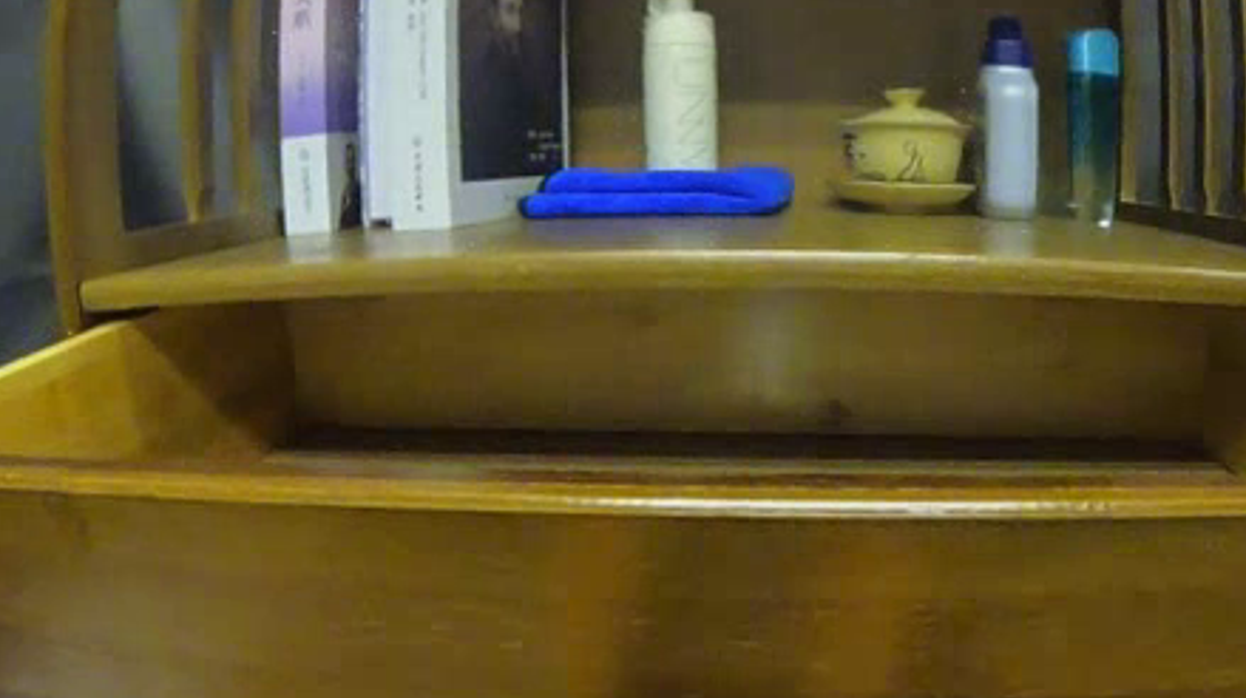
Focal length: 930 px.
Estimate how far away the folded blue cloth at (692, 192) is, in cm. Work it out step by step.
Actual span ≈ 14.3 cm
Edge pixels: (529, 195), (793, 191)
Span in pixels = √((793 - 529)² + (195 - 191)²) = 264 px
Depth = focal length · actual span / span in pixels = 930 · 14.3 / 264 = 50.4 cm
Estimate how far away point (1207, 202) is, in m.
0.444
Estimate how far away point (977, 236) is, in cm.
36.4
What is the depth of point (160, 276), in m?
0.327
